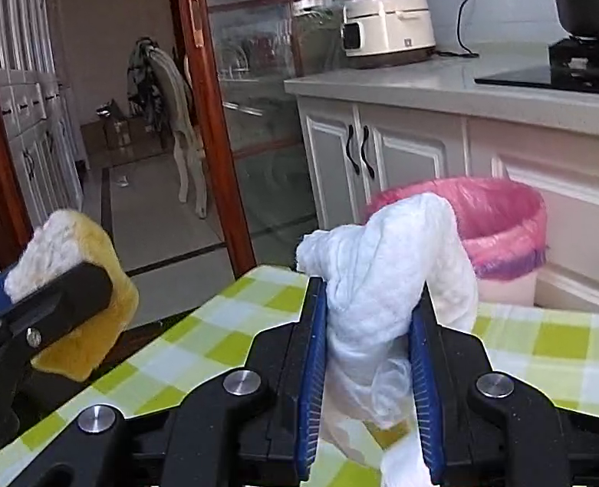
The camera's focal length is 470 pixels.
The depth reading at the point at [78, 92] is four hundred eighty-nine centimetres.
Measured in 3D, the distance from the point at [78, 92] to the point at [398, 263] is five hundred seventy centimetres.
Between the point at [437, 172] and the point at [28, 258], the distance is eighty-four centimetres.
